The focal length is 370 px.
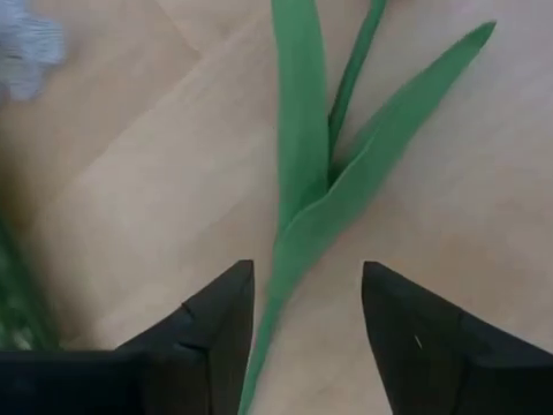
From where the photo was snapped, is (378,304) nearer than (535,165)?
Yes

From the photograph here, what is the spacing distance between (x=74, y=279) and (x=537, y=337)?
0.542ft

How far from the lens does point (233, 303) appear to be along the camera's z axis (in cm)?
7.4

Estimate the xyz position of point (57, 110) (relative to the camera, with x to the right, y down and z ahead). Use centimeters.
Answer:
(-8.1, -3.6, 13.5)

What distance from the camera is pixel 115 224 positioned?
0.14m

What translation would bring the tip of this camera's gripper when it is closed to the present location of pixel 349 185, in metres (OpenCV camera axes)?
(0.013, -0.027, 0.010)

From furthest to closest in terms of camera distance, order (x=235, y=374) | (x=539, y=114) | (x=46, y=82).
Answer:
(x=46, y=82), (x=539, y=114), (x=235, y=374)

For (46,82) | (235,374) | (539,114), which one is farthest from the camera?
(46,82)

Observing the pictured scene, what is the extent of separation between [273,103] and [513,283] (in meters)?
0.10

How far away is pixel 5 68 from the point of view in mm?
123

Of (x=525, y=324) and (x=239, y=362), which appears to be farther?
(x=525, y=324)

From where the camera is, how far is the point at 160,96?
12.9 cm

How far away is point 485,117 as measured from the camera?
115 millimetres

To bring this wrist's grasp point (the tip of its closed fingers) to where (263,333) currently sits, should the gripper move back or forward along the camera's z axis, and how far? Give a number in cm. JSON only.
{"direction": "forward", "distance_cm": 2.3}

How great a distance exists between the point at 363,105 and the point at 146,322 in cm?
11.0

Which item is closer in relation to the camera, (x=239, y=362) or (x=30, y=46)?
(x=239, y=362)

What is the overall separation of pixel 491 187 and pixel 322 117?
0.06 meters

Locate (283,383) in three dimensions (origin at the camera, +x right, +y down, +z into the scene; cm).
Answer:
(0.3, 6.4, 13.4)

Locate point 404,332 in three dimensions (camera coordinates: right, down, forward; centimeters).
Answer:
(2.7, 2.6, 7.7)

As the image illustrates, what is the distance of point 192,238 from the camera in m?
0.13

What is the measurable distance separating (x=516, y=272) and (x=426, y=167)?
45 millimetres

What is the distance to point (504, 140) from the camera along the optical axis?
11.5 centimetres

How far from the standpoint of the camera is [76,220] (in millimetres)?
139

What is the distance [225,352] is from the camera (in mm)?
67

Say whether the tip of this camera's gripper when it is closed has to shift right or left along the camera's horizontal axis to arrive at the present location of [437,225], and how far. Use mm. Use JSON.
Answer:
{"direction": "right", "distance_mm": 42}

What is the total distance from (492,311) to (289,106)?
94mm

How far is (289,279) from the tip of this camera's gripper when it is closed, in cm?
2.0
